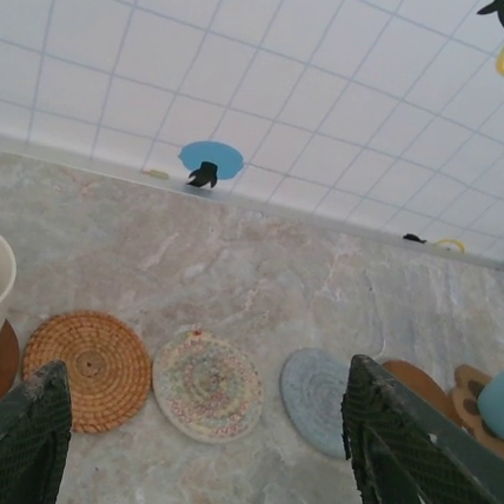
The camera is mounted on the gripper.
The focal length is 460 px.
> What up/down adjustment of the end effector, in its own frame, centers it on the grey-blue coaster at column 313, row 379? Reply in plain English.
Shift 27.8 centimeters down.
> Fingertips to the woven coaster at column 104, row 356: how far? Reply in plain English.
Around 32.0 centimeters to the woven coaster at column 104, row 356.
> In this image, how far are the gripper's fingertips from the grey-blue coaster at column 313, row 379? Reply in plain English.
40.2 centimeters from the fingertips.
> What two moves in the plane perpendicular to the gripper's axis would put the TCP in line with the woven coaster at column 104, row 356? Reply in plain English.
Shift 8.5 centimeters left and 20.8 centimeters down.
